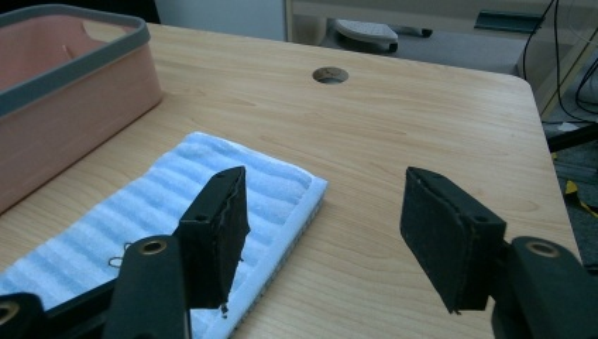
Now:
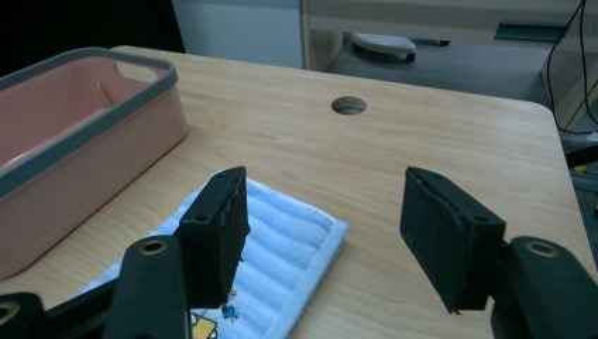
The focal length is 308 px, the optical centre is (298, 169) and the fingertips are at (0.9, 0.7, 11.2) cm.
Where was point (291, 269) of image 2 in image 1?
[267, 225]
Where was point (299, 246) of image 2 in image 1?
[276, 202]
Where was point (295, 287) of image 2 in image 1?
[271, 242]
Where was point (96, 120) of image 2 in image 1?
[57, 70]
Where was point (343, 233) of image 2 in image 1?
[322, 190]
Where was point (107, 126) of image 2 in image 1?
[71, 78]
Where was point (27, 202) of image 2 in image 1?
out of view
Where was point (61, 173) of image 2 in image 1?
[15, 125]
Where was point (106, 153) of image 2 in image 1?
[69, 109]
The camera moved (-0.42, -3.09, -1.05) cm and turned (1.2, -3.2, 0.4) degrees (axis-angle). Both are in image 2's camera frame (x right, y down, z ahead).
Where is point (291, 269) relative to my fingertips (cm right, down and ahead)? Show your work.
In image 1: (267, 225)
Lens distortion: small
With the camera's turn undone = (267, 225) rotated by (-1.2, 3.2, -0.4) degrees = (285, 232)
Parallax in y = 232 − 269 = -37 px
Pixels from centre = 232 − 169 = 63 px
Depth = (focal length × move down − pixels from centre × move ahead) ÷ parallax = (308 × (-3.09) − 63 × (-1.05)) ÷ (-37) = (-951.72 − (-66.15)) ÷ (-37) = -885.57 ÷ (-37) = 23.9 cm
Right of the camera = (x − centre x) × depth ÷ focal length = (291 − 298) × 23.9 ÷ 308 = -0.5 cm
Down from the camera = (y − centre y) × depth ÷ focal length = (269 − 169) × 23.9 ÷ 308 = 7.8 cm
From the fingertips = (right, down, depth) − fingertips = (-0.5, 7.8, 23.9) − (0.9, 0.7, 11.2) = (-1.4, 7.1, 12.7) cm
Between the fingers? no
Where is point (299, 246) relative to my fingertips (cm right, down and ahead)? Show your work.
In image 1: (276, 202)
Lens distortion: small
With the camera's turn undone = (276, 202) rotated by (-1.2, 3.2, -0.4) degrees = (293, 209)
Parallax in y = 209 − 246 = -37 px
Pixels from centre = 209 − 169 = 40 px
Depth = (focal length × move down − pixels from centre × move ahead) ÷ parallax = (308 × (-3.09) − 40 × (-1.05)) ÷ (-37) = (-951.72 − (-42)) ÷ (-37) = -909.72 ÷ (-37) = 24.6 cm
Right of the camera = (x − centre x) × depth ÷ focal length = (299 − 298) × 24.6 ÷ 308 = 0.1 cm
Down from the camera = (y − centre y) × depth ÷ focal length = (246 − 169) × 24.6 ÷ 308 = 6.2 cm
From the fingertips = (right, down, depth) − fingertips = (0.1, 6.2, 24.6) − (0.9, 0.7, 11.2) = (-0.8, 5.5, 13.4) cm
Between the fingers? no
